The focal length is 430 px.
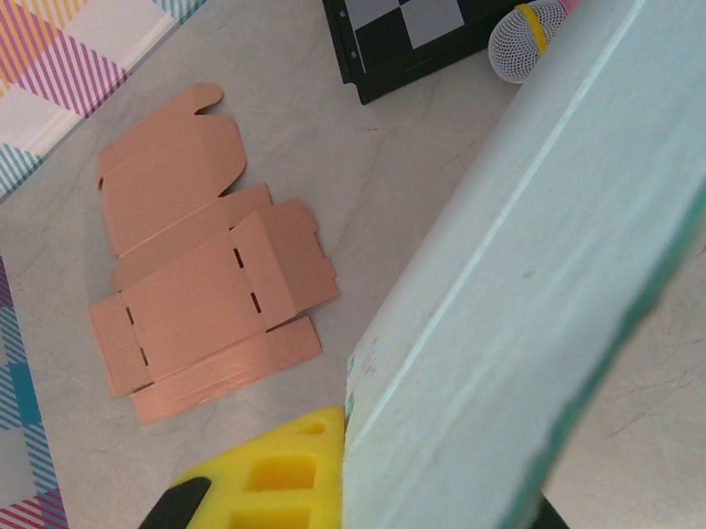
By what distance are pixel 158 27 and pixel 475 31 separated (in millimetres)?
366

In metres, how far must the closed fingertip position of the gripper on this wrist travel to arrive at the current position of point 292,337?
0.297

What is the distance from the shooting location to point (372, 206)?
0.371 meters

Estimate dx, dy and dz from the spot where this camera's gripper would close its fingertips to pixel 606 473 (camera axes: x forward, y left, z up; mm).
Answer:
(192, -171, -103)

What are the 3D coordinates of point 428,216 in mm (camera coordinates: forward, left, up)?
(350, -66, 40)

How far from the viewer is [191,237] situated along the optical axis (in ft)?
1.404

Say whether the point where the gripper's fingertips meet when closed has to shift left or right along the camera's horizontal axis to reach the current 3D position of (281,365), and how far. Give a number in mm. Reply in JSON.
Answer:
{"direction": "left", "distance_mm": 59}

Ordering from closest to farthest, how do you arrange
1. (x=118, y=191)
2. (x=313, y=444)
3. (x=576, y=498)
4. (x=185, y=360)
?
(x=313, y=444), (x=576, y=498), (x=185, y=360), (x=118, y=191)

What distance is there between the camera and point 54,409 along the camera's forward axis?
0.512 meters

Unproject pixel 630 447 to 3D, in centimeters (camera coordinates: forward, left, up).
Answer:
(28.0, -18.6, -11.9)

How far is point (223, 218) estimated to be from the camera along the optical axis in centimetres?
41.5

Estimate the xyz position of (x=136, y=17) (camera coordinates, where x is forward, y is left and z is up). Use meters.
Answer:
(0.466, 0.229, 0.271)

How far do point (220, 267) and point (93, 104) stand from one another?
12.16 inches

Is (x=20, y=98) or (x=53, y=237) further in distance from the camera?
(x=53, y=237)

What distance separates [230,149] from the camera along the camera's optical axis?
17.07 inches

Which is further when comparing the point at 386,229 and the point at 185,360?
the point at 185,360

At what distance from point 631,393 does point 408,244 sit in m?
0.186

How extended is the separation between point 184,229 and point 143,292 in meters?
0.078

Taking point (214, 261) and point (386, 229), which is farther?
point (214, 261)

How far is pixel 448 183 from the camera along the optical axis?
34.6 centimetres

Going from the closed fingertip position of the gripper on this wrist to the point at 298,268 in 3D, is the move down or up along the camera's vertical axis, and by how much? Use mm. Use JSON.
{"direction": "up", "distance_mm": 33}

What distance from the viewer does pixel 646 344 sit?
0.925 ft

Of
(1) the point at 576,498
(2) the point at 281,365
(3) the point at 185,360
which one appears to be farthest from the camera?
(3) the point at 185,360

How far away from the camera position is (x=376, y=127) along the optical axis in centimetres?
37.6

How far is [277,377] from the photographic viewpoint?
1.288 ft

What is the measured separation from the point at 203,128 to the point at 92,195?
188 mm
